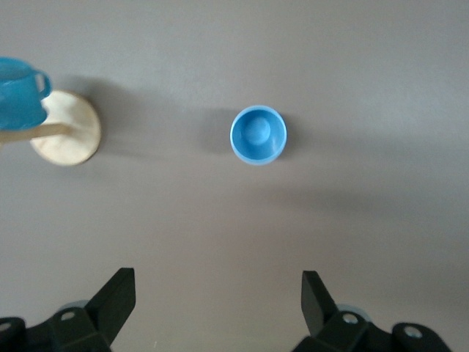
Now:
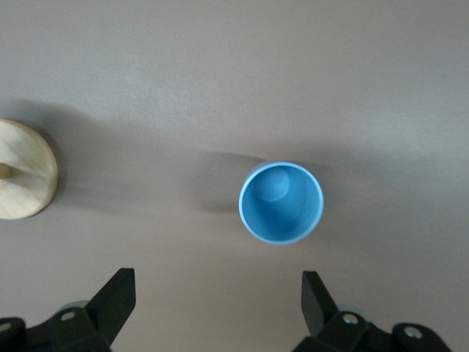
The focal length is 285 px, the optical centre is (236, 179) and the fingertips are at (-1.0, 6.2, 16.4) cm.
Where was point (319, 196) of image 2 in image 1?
[284, 129]
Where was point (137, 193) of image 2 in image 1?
[158, 142]
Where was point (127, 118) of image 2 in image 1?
[149, 85]
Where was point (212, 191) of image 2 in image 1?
[213, 137]
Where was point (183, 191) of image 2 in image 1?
[192, 139]
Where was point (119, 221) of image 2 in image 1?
[146, 164]
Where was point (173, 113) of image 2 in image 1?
[182, 80]
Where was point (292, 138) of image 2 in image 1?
[270, 95]
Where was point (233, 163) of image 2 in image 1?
[228, 116]
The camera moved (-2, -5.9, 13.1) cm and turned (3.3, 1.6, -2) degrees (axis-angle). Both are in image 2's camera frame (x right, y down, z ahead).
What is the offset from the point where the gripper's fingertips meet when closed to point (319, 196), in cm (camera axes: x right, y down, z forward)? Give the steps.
Same point in image 1: (284, 129)
Lens distortion: small
With the camera's turn undone = (284, 129) rotated by (-3.3, -1.6, 2) degrees = (277, 147)
Shift in y = 147 − 196 = -49 px
Pixels from centre = 147 − 179 = -32 px
Depth = (focal length × move down − pixels from centre × move ahead) / shift = (285 × (-5.9) − (-32) × 13.1) / (-49) = (-1681.5 − (-419.2)) / (-49) = -1262.3 / (-49) = 25.8 cm
Right of the camera = (x − centre x) × depth / focal length = (319 − 236) × 25.8 / 285 = 7.5 cm
Down from the camera = (y − centre y) × depth / focal length = (196 − 179) × 25.8 / 285 = 1.5 cm
Offset = (right, down, depth) − fingertips = (7.5, 1.5, 25.8) − (-1.0, 6.2, 16.4) = (8.5, -4.7, 9.4) cm
Between the fingers? no
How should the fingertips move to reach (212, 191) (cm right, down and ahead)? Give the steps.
Same point in image 1: (213, 137)
Lens distortion: small
With the camera's turn undone = (213, 137) rotated by (-3.3, -1.6, 2) degrees = (206, 153)
Shift in y = 153 − 191 = -38 px
Pixels from centre = 153 − 179 = -26 px
Depth = (focal length × move down − pixels from centre × move ahead) / shift = (285 × (-5.9) − (-26) × 13.1) / (-38) = (-1681.5 − (-340.6)) / (-38) = -1340.9 / (-38) = 35.3 cm
Right of the camera = (x − centre x) × depth / focal length = (212 − 236) × 35.3 / 285 = -3.0 cm
Down from the camera = (y − centre y) × depth / focal length = (191 − 179) × 35.3 / 285 = 1.5 cm
Offset = (right, down, depth) − fingertips = (-3.0, 1.5, 35.3) − (-1.0, 6.2, 16.4) = (-2.0, -4.7, 18.9) cm
Between the fingers? no
